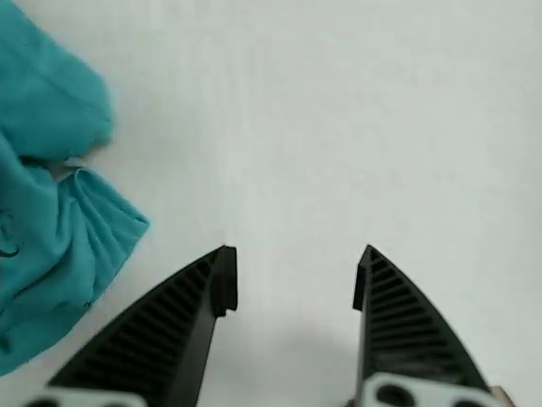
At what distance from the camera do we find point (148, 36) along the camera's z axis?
212 millimetres

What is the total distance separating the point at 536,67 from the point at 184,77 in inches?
6.55

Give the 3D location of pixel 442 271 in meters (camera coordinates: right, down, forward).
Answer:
(0.089, 0.035, 0.229)

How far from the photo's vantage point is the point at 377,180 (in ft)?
0.72

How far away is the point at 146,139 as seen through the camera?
224 millimetres

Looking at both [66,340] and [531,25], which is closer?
[531,25]

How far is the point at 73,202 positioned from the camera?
221 millimetres

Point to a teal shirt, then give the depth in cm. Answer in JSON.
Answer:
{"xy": [17, 180], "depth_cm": 19.1}

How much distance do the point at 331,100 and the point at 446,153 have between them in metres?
0.06

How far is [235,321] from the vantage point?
0.24 m

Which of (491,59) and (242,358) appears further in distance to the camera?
(242,358)

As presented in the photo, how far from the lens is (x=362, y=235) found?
8.97 inches

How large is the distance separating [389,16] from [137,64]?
0.12 meters

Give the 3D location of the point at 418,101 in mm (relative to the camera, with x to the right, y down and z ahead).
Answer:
(71, -49, 211)

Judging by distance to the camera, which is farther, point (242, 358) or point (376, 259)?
point (242, 358)

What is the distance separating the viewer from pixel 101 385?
0.261 feet

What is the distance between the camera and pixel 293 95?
0.21 metres

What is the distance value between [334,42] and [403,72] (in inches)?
1.40
